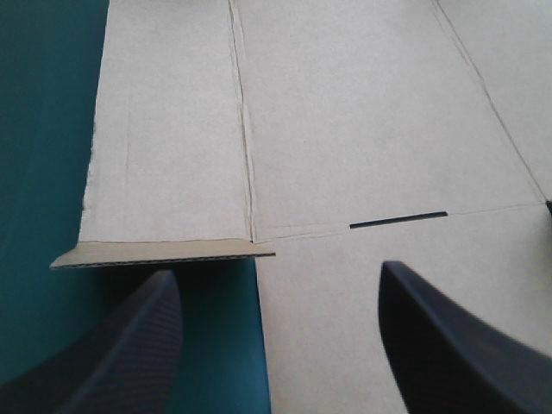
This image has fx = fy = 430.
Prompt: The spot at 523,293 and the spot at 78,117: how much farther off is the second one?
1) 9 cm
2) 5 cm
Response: 1

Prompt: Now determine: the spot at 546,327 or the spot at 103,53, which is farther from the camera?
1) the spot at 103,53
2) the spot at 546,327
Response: 1

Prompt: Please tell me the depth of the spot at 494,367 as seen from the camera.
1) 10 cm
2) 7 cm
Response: 2

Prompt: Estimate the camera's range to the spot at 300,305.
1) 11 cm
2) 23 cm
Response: 2

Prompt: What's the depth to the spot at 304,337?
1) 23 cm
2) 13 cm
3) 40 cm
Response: 1

